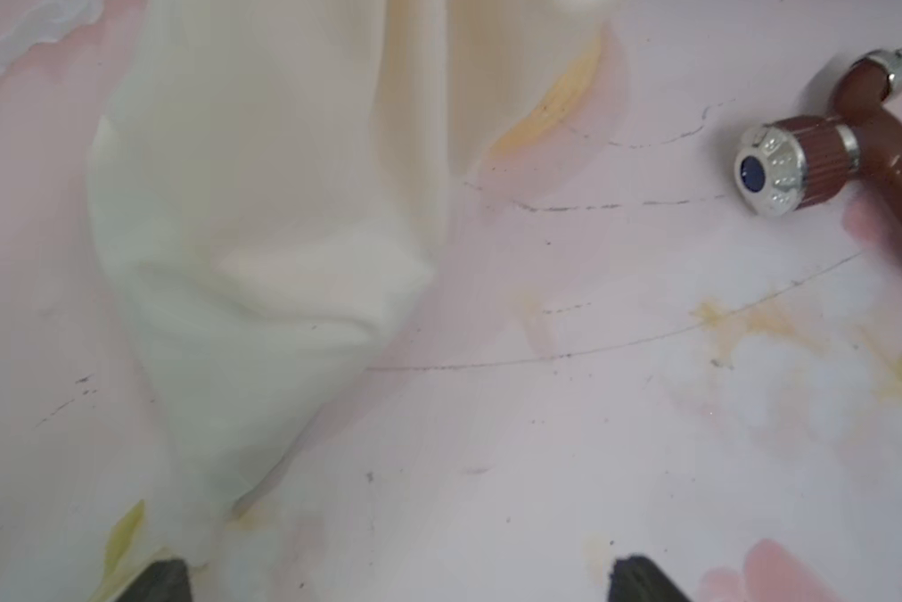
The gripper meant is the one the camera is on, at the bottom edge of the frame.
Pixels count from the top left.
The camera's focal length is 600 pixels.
Operator: How far forward is the brown faucet, measured from the fingertips along where the gripper points?
Robot: 173 millimetres
Operator: What's the tool-frame vertical offset between the gripper's line and the brown faucet?
Robot: 10 millimetres up
Operator: Please say if the brown faucet is on the left or right of the tool.
Robot: right
